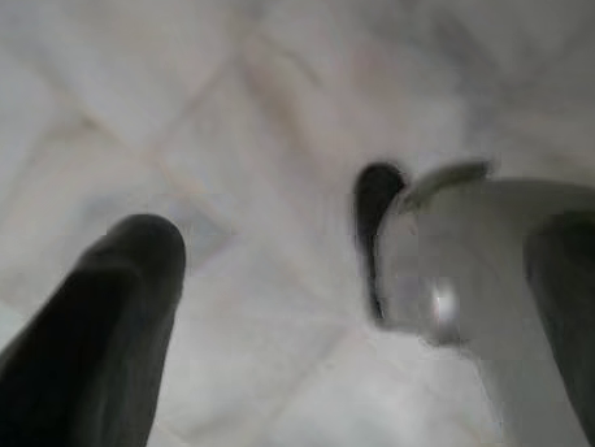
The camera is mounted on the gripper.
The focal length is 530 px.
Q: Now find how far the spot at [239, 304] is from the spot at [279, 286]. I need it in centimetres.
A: Roughly 5.2 centimetres
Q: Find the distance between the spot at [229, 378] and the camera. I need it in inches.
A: Roughly 24.8 inches
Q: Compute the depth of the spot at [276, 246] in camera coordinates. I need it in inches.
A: Roughly 23.8 inches
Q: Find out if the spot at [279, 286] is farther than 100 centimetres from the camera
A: No
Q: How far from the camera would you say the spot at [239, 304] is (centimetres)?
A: Roughly 61.8 centimetres
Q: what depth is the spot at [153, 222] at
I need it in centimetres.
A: Roughly 9.8 centimetres
